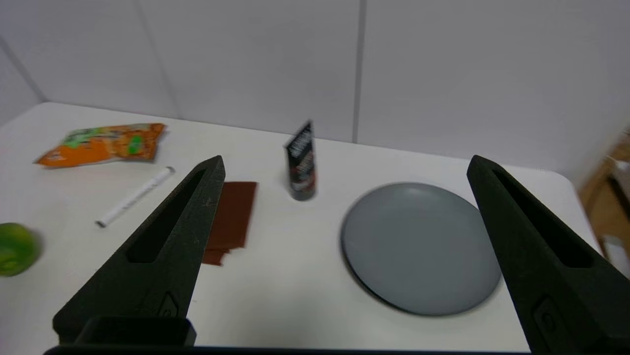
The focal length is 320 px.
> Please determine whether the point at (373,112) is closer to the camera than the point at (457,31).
no
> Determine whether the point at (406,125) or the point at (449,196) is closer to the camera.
point at (449,196)
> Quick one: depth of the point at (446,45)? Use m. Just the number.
0.493
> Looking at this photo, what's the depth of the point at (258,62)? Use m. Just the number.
0.602
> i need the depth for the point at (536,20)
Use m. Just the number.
0.441
